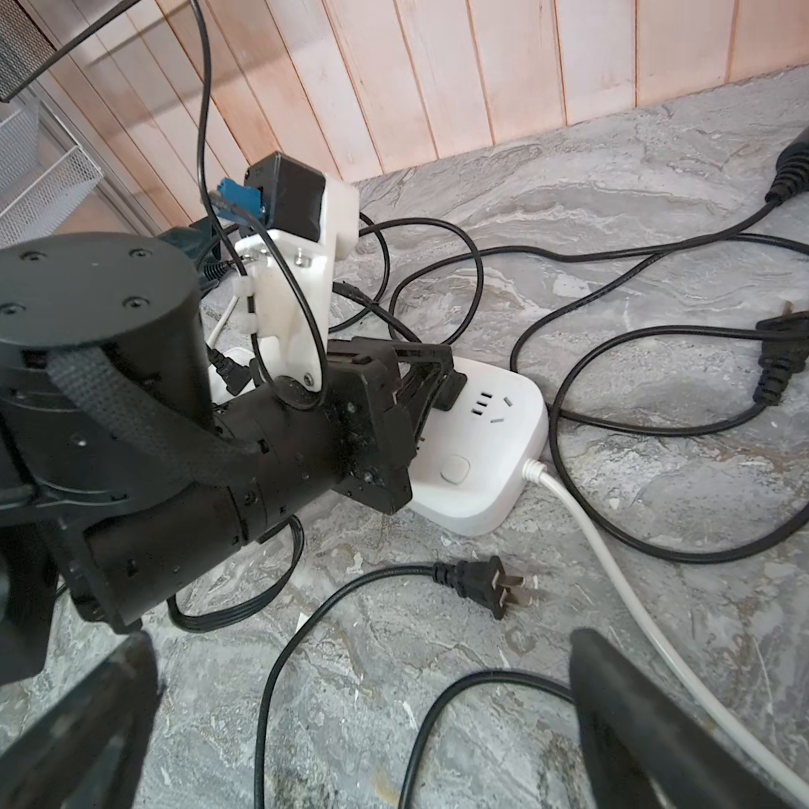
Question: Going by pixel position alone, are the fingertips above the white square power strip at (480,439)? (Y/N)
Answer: N

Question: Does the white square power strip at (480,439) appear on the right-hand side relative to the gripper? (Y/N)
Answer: Y

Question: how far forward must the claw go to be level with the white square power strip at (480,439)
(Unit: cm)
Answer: around 16.9 centimeters

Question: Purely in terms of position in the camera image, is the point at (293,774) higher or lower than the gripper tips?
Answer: lower

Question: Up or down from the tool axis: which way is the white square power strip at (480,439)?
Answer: down

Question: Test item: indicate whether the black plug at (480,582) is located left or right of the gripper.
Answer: right

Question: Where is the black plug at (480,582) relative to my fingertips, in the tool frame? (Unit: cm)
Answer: 5.7 centimeters right, 9.5 centimeters down, 10.7 centimeters forward

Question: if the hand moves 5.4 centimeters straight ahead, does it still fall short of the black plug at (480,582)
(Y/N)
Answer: Y

